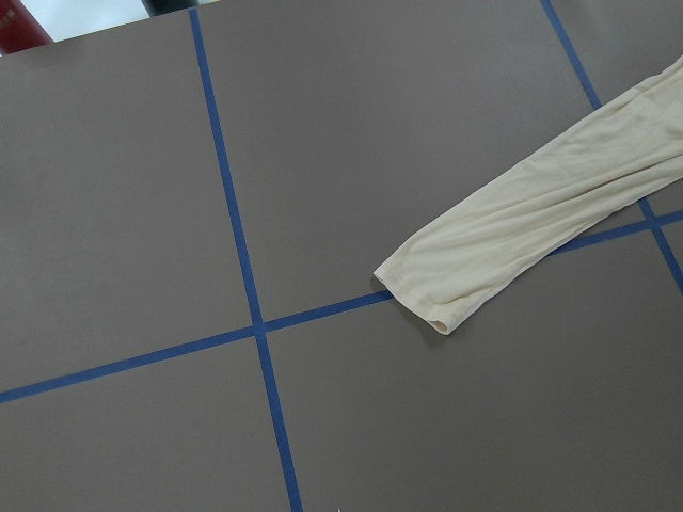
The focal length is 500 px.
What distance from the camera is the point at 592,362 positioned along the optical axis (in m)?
0.457

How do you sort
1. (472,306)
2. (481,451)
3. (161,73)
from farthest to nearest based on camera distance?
(161,73), (472,306), (481,451)

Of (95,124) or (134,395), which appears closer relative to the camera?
(134,395)

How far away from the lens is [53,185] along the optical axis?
0.534 metres

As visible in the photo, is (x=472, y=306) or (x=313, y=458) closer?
(x=313, y=458)

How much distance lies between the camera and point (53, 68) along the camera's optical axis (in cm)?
57.7

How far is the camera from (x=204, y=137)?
542 mm

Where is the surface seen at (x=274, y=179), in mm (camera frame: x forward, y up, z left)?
(524, 84, 71)

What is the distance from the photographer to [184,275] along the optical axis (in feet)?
1.636

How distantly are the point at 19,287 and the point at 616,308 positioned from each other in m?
0.589

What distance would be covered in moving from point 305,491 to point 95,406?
0.212 m

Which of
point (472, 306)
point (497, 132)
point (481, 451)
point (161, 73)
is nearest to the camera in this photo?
point (481, 451)

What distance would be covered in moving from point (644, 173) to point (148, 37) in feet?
1.864

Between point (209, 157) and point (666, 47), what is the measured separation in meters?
0.519

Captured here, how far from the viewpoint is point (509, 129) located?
20.80 inches

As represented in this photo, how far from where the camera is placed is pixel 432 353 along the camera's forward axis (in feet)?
1.530

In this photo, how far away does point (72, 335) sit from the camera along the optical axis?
1.596ft

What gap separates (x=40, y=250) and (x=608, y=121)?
61.0 cm

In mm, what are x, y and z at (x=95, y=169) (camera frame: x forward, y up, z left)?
(537, 97, 267)

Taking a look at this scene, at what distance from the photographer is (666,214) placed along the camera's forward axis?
49.4 centimetres

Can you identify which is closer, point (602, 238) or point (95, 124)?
point (602, 238)

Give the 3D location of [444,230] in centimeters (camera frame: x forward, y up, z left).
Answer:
(49.7, 2.8, -10.2)

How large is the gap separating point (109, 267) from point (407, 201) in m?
0.311
